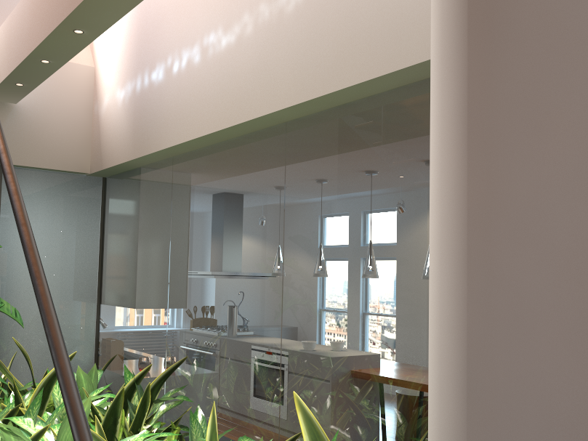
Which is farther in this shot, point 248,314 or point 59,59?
point 59,59

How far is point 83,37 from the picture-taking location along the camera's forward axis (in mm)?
3229

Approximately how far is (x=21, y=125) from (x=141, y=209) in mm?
1095

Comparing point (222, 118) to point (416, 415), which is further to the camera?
point (222, 118)

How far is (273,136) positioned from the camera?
3160mm

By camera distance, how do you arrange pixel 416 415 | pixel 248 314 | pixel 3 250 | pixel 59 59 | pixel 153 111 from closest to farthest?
pixel 416 415
pixel 248 314
pixel 59 59
pixel 153 111
pixel 3 250

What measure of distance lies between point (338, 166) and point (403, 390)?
3.16 ft

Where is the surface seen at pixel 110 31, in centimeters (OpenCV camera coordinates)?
(-134, -138, 468)

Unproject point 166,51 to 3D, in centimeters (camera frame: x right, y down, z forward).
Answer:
(-77, -102, 388)

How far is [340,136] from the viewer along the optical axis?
2757 millimetres

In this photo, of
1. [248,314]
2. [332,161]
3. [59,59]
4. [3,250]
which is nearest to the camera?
[332,161]

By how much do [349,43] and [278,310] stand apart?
1255mm

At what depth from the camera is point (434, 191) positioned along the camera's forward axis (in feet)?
3.58

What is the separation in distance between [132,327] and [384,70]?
9.09 feet

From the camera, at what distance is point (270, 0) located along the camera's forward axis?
9.83 ft

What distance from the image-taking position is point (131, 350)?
4352mm

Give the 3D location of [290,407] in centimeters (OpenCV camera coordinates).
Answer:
(-2, 85, 290)

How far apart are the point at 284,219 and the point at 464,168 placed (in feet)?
6.74

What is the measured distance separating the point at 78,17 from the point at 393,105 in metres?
1.54

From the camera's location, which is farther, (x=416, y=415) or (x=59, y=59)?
(x=59, y=59)

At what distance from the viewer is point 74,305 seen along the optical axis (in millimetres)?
4782

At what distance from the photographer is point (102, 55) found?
4.78m

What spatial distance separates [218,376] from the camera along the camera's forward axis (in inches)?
135
